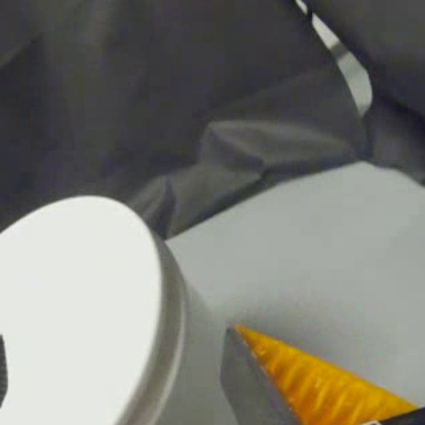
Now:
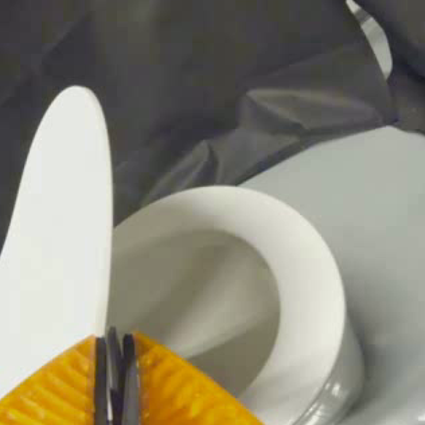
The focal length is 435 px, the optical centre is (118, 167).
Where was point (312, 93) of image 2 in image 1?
[277, 126]
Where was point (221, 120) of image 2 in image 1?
[179, 154]
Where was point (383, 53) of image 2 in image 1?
[362, 85]
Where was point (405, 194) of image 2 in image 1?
[370, 237]
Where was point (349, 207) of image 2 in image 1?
[303, 251]
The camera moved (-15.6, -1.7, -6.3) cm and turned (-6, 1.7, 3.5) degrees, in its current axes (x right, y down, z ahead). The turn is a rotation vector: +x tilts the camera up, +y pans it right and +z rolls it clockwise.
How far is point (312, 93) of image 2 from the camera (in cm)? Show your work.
Same point in image 1: (277, 126)
Lens distortion: too large to triangulate
Depth by eye ≈ 98.0 cm
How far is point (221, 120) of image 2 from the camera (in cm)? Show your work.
Same point in image 1: (179, 154)
Lens distortion: too large to triangulate
Depth by eye ≈ 107.2 cm
